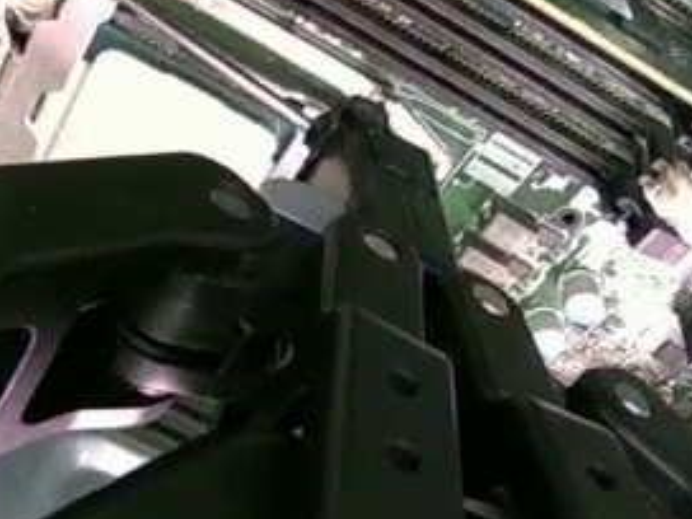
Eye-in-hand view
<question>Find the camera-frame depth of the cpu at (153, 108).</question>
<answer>19cm</answer>
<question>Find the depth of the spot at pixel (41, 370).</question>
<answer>10cm</answer>
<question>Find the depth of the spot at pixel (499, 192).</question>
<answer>21cm</answer>
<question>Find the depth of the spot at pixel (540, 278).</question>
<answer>22cm</answer>
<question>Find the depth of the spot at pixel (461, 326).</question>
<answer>12cm</answer>
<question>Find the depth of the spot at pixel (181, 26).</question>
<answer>19cm</answer>
